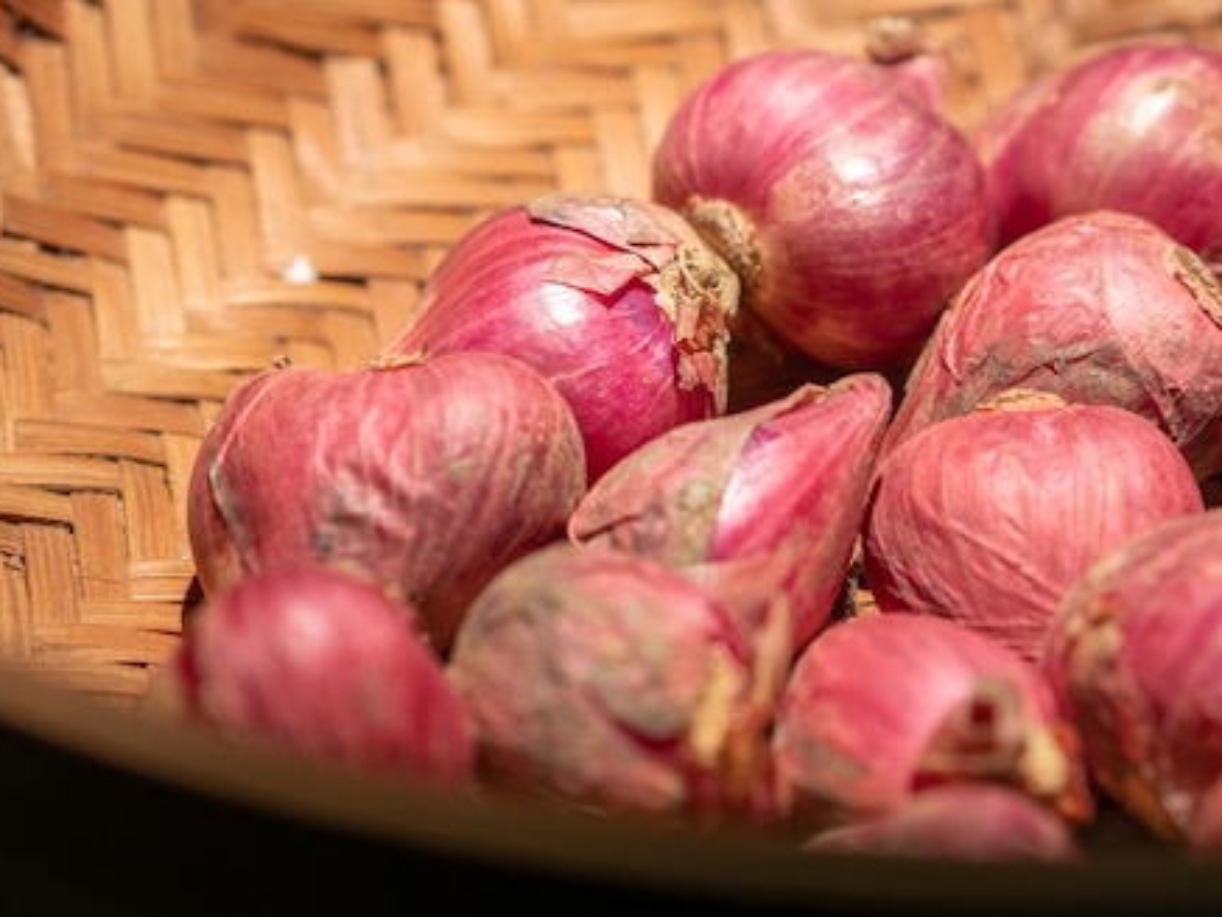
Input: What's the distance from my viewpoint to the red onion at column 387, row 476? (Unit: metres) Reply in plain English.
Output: The depth is 0.252 meters.
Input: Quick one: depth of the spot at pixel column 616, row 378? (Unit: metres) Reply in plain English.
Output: 0.281 meters from the camera.
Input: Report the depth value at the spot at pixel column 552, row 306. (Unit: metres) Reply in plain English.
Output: Roughly 0.282 meters.
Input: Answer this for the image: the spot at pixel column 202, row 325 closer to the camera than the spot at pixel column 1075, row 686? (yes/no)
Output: No.
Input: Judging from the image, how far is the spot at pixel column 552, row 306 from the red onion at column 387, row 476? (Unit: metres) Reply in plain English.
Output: approx 0.036 meters
